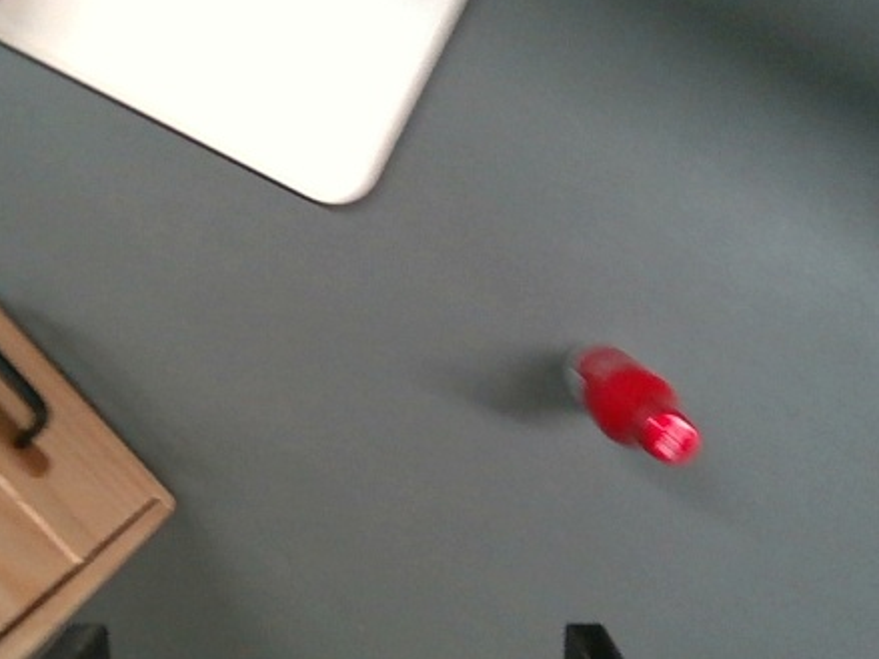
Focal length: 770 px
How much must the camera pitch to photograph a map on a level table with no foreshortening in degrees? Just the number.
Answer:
7
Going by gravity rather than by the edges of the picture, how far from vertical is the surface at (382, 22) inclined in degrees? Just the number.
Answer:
90
